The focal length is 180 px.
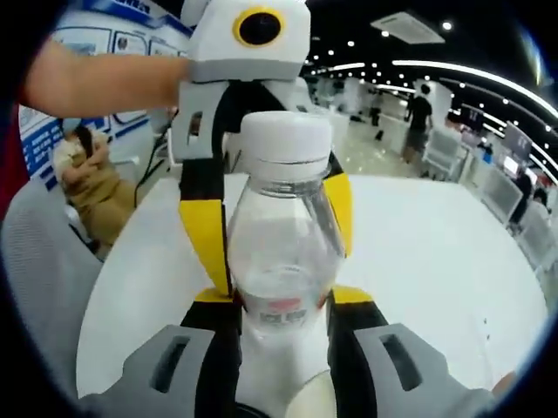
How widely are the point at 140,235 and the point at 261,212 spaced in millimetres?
297

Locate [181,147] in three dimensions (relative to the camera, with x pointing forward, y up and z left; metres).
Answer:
(0.085, 0.031, 0.054)

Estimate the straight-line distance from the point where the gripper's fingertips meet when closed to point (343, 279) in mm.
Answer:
117

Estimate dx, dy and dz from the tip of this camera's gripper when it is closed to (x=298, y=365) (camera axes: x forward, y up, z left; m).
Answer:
(0.000, -0.097, -0.004)

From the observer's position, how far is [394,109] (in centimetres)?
371.2

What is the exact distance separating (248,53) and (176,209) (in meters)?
0.309

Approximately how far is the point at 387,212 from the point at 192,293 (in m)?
0.376

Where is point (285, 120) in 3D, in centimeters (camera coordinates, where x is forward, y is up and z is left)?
(5.2, 2.6, -0.1)

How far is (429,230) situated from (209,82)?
433 millimetres

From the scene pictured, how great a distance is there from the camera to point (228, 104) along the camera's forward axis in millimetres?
108

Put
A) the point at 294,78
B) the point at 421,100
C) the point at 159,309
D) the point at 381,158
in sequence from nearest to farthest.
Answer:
1. the point at 294,78
2. the point at 159,309
3. the point at 421,100
4. the point at 381,158

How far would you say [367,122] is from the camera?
14.576 feet

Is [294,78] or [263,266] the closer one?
[263,266]

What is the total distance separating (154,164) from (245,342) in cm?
283.7

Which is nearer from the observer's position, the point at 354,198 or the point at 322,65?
the point at 354,198

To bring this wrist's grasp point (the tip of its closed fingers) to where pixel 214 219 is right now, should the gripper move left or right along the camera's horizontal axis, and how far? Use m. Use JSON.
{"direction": "left", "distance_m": 0.042}

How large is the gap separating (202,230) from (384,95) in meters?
5.432

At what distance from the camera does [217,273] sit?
0.263 feet

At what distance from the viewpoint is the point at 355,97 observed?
420.4cm

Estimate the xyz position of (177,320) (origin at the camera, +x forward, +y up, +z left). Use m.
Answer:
(0.151, -0.126, 0.115)

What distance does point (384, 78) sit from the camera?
3.568 metres

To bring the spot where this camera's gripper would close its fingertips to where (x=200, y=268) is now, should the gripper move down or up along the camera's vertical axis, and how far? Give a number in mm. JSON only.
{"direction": "down", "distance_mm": 26}

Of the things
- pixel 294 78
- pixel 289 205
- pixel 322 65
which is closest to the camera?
pixel 289 205

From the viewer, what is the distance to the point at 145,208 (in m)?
0.304

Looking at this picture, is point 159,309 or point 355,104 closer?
point 159,309

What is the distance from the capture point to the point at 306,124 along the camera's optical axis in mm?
53

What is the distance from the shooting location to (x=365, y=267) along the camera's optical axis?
23.1cm
